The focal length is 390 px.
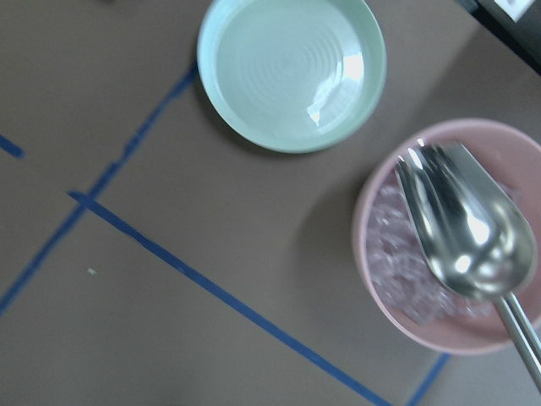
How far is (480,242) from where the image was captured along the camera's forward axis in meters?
0.31

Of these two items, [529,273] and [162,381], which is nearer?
[529,273]

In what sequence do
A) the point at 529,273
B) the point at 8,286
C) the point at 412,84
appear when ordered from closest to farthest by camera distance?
the point at 529,273 → the point at 8,286 → the point at 412,84

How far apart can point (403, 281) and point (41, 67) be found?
15.37 inches

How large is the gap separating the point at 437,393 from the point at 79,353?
1.213ft

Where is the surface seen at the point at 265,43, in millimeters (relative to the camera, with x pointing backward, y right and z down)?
(-386, -6, -156)

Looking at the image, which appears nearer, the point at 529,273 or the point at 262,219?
the point at 529,273

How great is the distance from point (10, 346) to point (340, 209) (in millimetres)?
339

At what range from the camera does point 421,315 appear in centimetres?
35.8

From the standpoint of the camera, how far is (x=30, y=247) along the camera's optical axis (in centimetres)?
36.1

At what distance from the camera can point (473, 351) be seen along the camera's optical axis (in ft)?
1.07

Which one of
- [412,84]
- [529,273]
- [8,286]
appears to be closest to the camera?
[529,273]

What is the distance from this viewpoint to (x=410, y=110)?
0.41 meters

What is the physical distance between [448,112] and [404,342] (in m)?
0.25

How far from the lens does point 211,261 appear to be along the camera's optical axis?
0.39 meters

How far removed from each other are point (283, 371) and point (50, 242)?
10.18 inches

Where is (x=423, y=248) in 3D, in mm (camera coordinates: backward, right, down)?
(-327, 127, 39)

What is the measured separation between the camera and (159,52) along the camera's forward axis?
37.6cm

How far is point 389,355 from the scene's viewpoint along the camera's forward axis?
41.2 cm

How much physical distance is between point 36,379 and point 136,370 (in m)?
0.09

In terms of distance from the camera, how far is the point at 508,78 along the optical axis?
42.7 cm

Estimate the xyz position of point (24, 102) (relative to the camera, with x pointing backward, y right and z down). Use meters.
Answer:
(-0.360, -0.228, -0.091)

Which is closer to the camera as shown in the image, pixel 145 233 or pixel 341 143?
pixel 145 233
